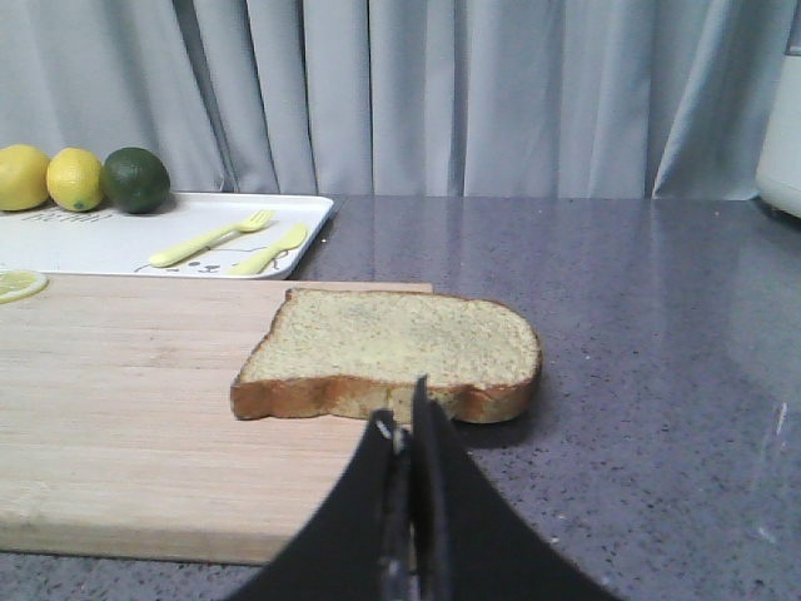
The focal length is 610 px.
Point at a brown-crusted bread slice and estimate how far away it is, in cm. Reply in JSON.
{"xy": [341, 353], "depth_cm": 29.6}
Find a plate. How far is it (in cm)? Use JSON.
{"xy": [51, 238], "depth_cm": 57.8}
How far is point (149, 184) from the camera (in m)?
0.64
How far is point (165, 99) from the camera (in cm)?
74.6
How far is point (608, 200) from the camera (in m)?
0.74
